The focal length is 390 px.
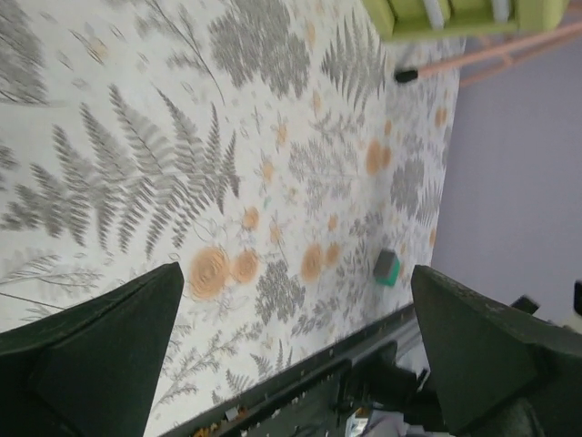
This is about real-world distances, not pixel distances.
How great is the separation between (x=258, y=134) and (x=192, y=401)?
8.30 inches

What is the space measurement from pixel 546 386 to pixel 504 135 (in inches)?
32.37

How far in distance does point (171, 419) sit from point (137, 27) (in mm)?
257

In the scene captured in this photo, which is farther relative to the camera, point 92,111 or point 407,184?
point 407,184

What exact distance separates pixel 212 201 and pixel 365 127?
0.252 meters

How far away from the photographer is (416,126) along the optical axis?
2.005 ft

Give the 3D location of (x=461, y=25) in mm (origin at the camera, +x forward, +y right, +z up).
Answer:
(406, 180, 203)

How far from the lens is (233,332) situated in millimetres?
322

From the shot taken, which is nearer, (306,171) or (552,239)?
(306,171)

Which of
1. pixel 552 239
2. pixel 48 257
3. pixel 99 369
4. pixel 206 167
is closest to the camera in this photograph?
pixel 99 369

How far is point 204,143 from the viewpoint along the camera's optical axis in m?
0.267

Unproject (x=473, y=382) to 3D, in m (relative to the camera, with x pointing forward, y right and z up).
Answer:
(0.094, 0.045, -0.040)

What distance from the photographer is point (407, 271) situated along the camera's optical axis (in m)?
0.693

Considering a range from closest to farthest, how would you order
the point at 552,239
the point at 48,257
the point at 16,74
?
the point at 16,74
the point at 48,257
the point at 552,239

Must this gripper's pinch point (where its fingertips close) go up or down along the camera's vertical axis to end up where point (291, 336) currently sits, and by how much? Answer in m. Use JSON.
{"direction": "down", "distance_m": 0.100}

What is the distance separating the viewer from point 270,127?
0.321 metres

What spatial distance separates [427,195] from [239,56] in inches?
20.92

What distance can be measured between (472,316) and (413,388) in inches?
19.76

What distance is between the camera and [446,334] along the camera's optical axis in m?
0.110

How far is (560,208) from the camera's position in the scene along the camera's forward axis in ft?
2.346

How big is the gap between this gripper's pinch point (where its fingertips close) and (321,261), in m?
0.280

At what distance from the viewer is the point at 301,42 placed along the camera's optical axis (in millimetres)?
339

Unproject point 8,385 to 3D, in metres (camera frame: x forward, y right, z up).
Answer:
(0.062, -0.045, -0.026)

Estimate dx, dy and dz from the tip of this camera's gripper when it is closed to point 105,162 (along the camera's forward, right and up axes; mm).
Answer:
(63, -102, 51)

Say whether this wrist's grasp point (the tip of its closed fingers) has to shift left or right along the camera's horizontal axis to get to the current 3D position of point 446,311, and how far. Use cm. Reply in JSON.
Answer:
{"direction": "right", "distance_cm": 4.4}

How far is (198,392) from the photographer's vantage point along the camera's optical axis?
0.981 feet
